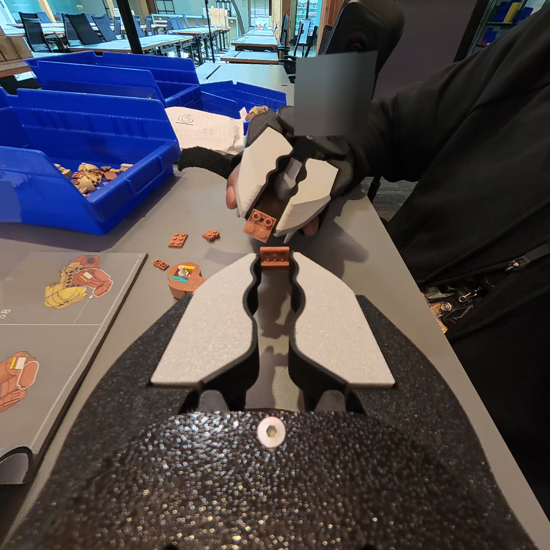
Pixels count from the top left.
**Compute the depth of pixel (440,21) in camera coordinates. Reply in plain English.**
Measured from the camera, pixel (440,21) is 571 millimeters away.

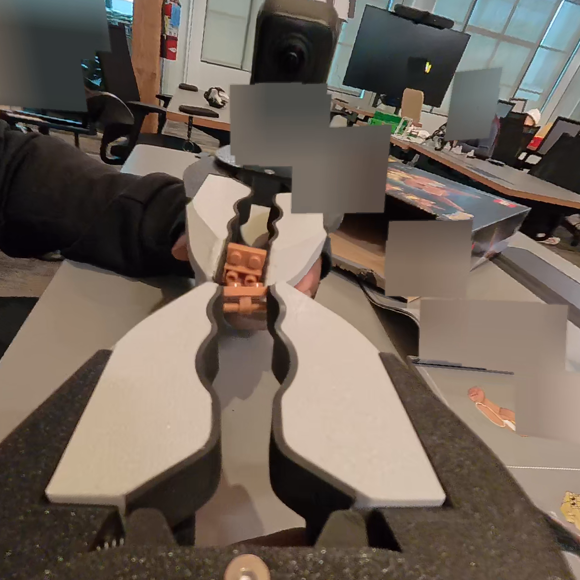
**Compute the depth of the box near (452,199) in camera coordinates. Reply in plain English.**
Measured from the camera, the box near (452,199) is 567 millimeters away.

